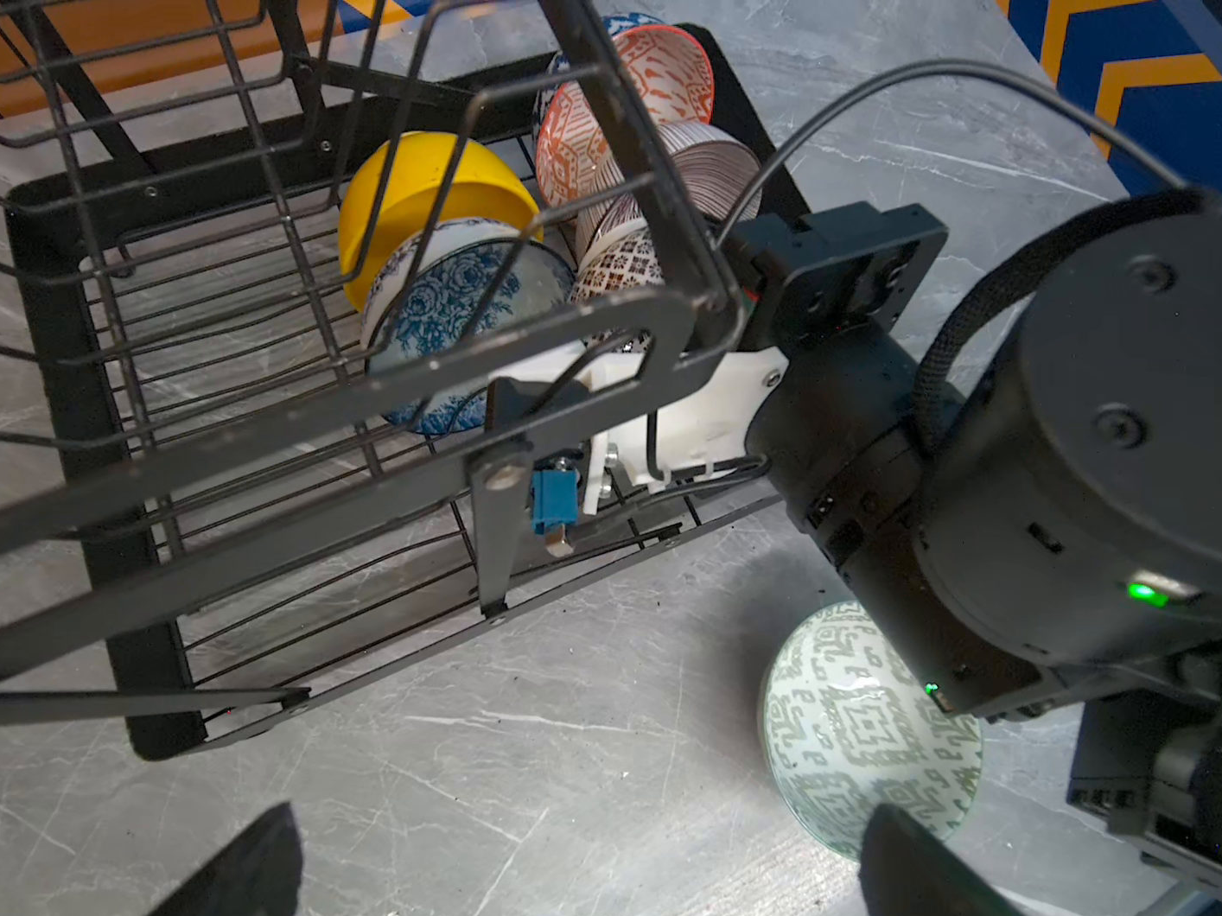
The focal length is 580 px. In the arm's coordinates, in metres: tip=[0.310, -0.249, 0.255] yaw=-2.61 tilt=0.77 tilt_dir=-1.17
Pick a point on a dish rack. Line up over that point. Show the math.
Dish rack: at (199, 404)
Going straight down, the gripper lands at: (525, 738)
Gap right in the picture ≈ -0.196 m
Gap up in the picture ≈ 0.176 m
Picture right, in the arm's axes = (cos(yaw), sin(yaw)) = (cos(-2.61), sin(-2.61)) = (-0.862, -0.507)
Picture up, in the arm's axes = (-sin(yaw), cos(yaw)) = (0.507, -0.862)
Move = gap right * picture right + gap up * picture up = -0.196 * (-0.862, -0.507) + 0.176 * (0.507, -0.862) = (0.258, -0.052) m
Target = tip + move = (0.310, -0.249) + (0.258, -0.052) = (0.568, -0.301) m
Distance to move = sqrt(0.258^2 + (-0.052)^2) = 0.263 m
Lined up already (within 0.02 m)? 0.263 >= 0.02, so no
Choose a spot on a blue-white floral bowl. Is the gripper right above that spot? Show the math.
Blue-white floral bowl: at (424, 321)
Going straight down, the gripper lands at: (525, 738)
Gap right in the picture ≈ -0.052 m
Gap up in the picture ≈ 0.171 m
Picture right, in the arm's axes = (cos(yaw), sin(yaw)) = (cos(-2.61), sin(-2.61)) = (-0.862, -0.507)
Picture up, in the arm's axes = (-sin(yaw), cos(yaw)) = (0.507, -0.862)
Move = gap right * picture right + gap up * picture up = -0.052 * (-0.862, -0.507) + 0.171 * (0.507, -0.862) = (0.132, -0.121) m
Target = tip + move = (0.310, -0.249) + (0.132, -0.121) = (0.442, -0.370) m
Distance to move = sqrt(0.132^2 + (-0.121)^2) = 0.179 m
Lined up (within 0.02 m)? 0.179 >= 0.02, so no
